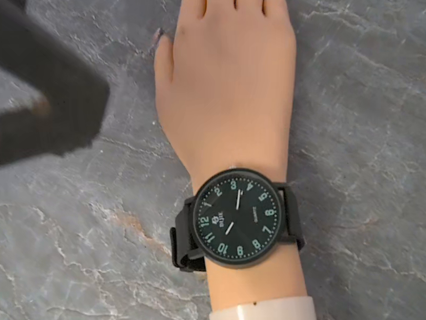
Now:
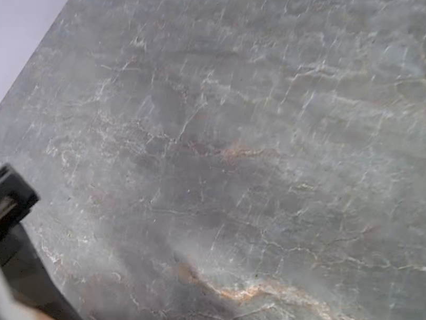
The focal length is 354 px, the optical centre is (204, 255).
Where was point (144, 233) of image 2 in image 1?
[85, 165]
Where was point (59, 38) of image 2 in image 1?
out of view
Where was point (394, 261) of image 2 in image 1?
[396, 264]
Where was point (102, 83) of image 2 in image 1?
out of view
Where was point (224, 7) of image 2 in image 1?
out of view
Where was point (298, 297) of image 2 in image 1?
hidden
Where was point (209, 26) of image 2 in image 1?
out of view
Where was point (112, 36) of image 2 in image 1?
out of view
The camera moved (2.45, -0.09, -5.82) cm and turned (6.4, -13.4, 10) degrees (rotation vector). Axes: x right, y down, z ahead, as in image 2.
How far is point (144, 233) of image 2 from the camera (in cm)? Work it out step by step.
Match in image 1: (85, 165)
Lens distortion: small, but non-square pixels can throw off triangulation
Estimated depth: about 31.1 cm
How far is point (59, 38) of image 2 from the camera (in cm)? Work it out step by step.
Match in image 1: out of view, so can't triangulate
Estimated depth: about 48.0 cm
